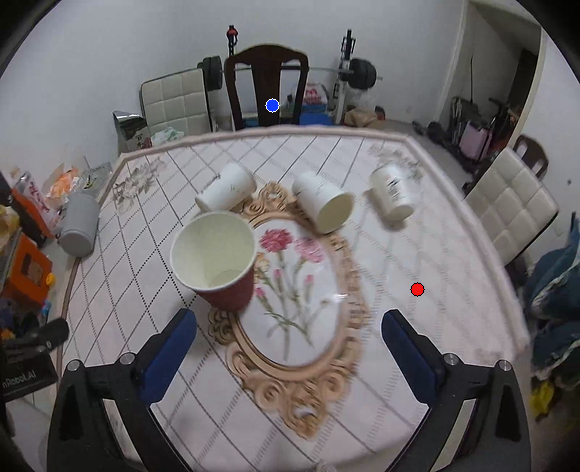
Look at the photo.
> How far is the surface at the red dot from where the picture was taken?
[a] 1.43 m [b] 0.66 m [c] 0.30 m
c
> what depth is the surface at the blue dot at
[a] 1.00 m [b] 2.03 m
a
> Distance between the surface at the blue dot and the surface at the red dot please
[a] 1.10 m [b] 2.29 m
a
